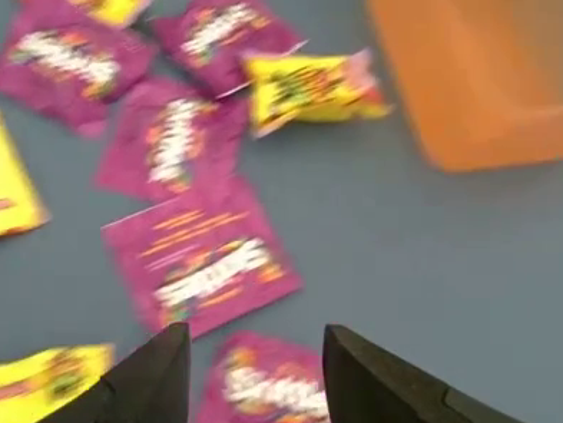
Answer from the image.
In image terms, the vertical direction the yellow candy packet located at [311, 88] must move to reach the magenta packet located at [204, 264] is down.
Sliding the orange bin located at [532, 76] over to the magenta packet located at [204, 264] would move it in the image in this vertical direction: down.
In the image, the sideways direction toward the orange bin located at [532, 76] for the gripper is right.
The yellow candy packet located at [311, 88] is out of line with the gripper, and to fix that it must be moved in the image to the left.
